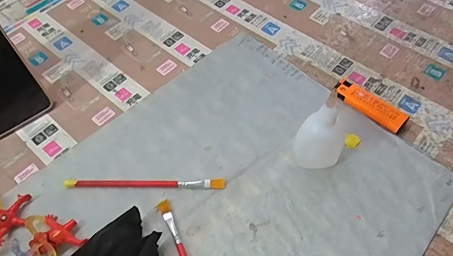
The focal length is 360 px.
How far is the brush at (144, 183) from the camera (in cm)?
35.3
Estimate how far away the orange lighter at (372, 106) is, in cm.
39.4
